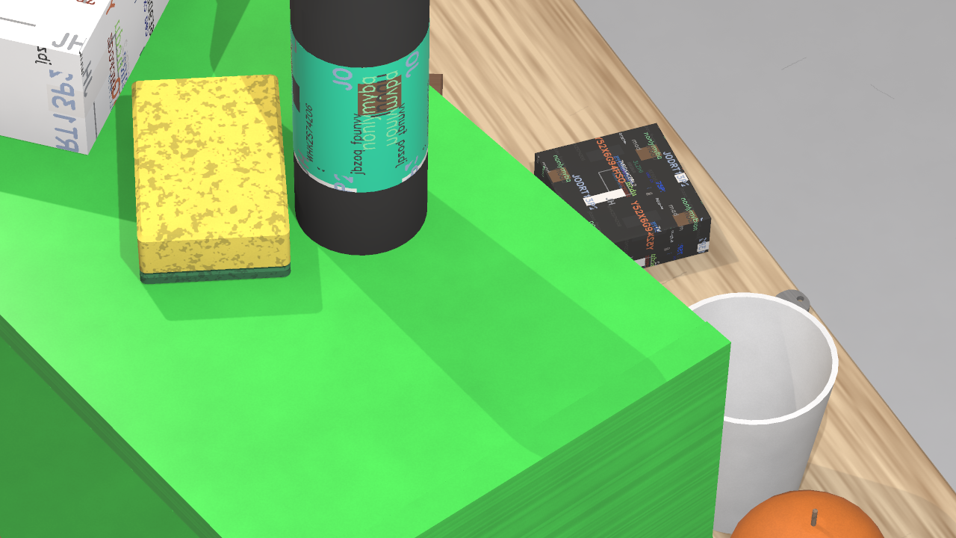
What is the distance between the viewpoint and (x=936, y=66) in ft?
10.783

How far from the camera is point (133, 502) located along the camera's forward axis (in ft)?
6.256

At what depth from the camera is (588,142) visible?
6.810 feet

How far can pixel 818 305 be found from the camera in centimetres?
308.8

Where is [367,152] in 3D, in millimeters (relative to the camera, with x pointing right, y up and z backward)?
(-48, 51, -1655)

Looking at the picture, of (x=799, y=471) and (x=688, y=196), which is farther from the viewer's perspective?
(x=688, y=196)

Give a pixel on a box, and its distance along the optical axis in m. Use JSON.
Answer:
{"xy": [630, 193], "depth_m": 2.049}

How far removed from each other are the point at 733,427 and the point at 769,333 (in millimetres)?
83

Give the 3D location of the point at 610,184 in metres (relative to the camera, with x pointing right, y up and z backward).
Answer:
(0.072, 0.046, -2.054)

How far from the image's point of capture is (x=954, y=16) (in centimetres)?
333.1

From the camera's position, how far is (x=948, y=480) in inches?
116.60

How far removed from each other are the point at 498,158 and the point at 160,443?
22.8 centimetres

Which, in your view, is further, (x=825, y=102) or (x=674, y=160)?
(x=825, y=102)

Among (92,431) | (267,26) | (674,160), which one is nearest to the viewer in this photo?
(267,26)

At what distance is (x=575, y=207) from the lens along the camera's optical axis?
2.041 metres

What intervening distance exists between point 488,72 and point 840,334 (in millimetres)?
972

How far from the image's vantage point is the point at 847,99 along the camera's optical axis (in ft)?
10.683

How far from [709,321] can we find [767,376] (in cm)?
4.8
